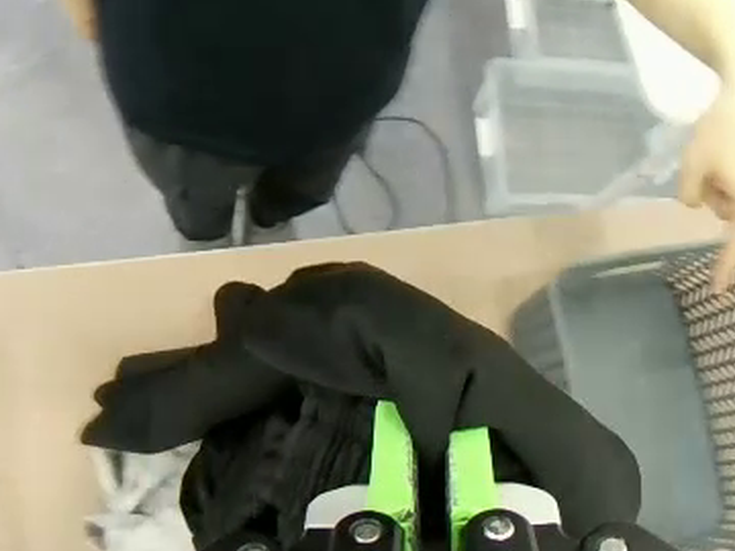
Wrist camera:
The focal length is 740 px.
Give me the range from the camera to the surface at (23, 209). Reply in plain English.
=> It's about 1510 mm away.
How far is the surface at (23, 60) beyond the surface at (7, 321) as seen from the camera? Reply in plain English.
=> Close to 966 mm.
Which has more distance from the camera: the surface at (27, 419) or the surface at (529, 272)? Reply in plain English.
=> My answer is the surface at (529, 272).
